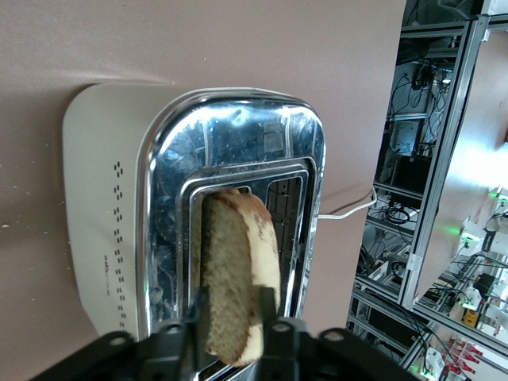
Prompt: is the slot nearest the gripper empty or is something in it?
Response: it has something in it, sticking partway out.

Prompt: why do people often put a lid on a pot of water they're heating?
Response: so it boils faster

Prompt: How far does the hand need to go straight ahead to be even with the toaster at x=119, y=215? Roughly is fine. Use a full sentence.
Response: The gripper's remaining advance to be level with the toaster at x=119, y=215 is 14 millimeters.

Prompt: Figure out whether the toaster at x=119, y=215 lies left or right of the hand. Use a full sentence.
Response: In this image, the toaster at x=119, y=215 sits on the gripper's left.

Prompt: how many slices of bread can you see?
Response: there is one slice of bread.

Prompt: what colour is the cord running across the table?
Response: the cord is white.

